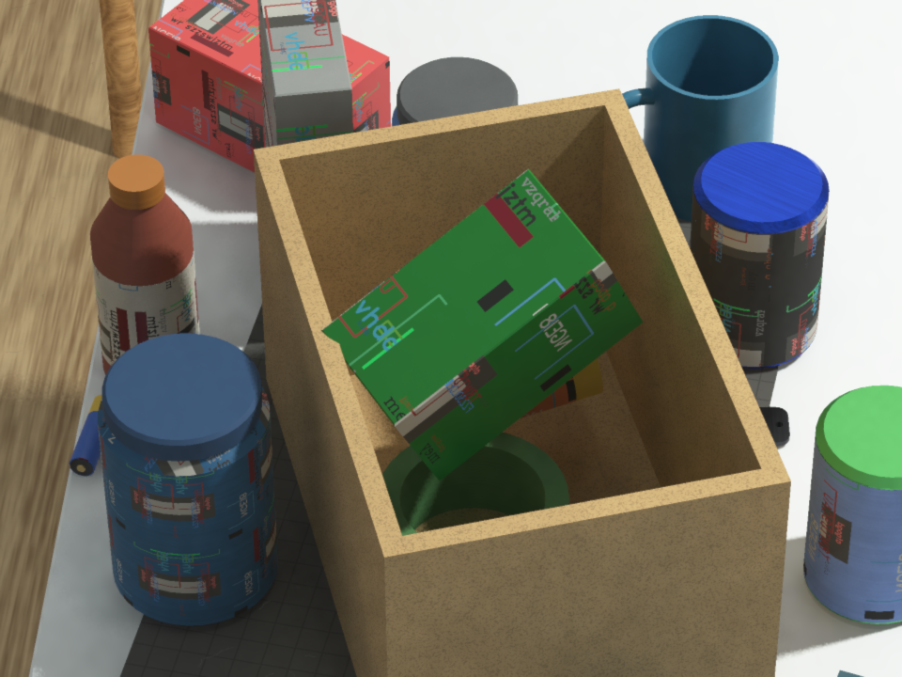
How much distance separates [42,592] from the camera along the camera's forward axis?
2.770 meters

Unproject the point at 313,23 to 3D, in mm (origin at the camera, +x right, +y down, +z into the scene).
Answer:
(-75, -171, 2003)

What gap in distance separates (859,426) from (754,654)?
5.12 inches

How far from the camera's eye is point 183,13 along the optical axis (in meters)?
2.178

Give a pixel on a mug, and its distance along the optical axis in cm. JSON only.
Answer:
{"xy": [704, 97], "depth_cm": 209.1}

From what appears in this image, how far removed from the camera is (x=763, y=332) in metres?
2.043

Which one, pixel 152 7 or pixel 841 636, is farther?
pixel 152 7

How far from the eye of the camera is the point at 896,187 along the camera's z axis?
218.0cm

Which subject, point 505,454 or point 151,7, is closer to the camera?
point 505,454

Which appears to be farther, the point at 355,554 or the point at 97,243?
the point at 97,243

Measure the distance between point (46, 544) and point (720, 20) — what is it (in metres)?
0.878

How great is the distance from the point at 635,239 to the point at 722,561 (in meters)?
0.227

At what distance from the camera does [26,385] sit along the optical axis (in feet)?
9.611

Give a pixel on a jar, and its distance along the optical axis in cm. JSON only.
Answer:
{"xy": [188, 479], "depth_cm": 184.8}

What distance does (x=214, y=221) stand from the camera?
216.2cm

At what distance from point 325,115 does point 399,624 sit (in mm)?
329

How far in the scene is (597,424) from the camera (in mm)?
2033

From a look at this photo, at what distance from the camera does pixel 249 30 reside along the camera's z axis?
7.109 ft

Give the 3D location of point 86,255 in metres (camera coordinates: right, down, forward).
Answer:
(-0.299, -0.068, 3.038)
